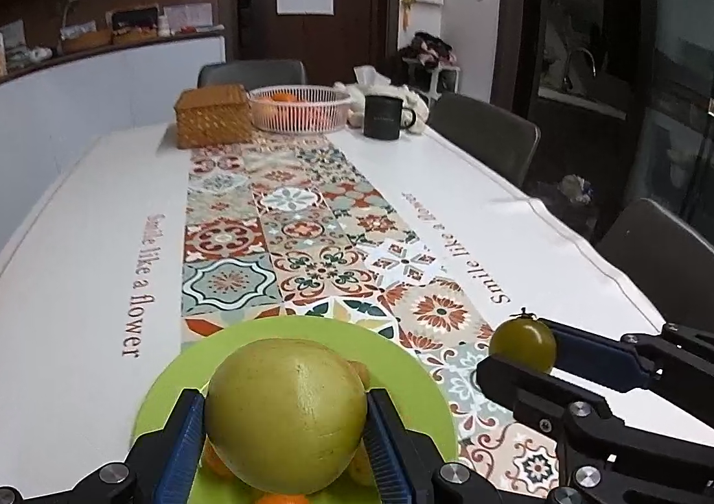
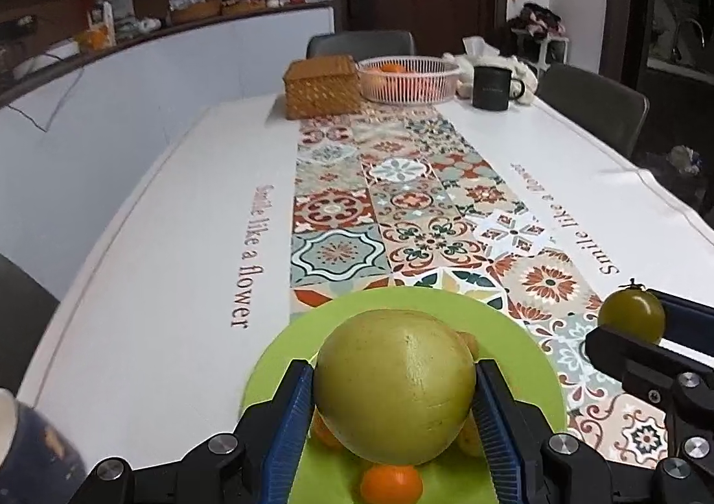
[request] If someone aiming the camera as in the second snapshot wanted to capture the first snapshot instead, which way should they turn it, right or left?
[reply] Right
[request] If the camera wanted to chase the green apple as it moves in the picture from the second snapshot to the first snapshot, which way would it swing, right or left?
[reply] Left
